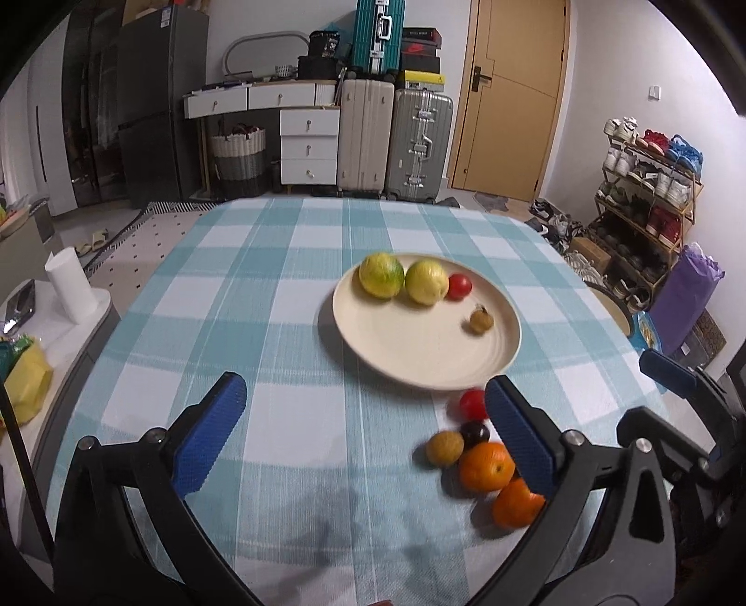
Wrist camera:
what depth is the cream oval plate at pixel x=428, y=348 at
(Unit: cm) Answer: 30
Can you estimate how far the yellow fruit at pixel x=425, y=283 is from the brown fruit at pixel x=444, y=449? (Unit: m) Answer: 0.19
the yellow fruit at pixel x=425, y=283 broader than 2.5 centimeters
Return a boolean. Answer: true
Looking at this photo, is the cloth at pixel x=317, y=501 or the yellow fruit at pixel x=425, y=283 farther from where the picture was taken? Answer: yellow fruit
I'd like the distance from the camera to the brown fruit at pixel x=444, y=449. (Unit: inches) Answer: 8
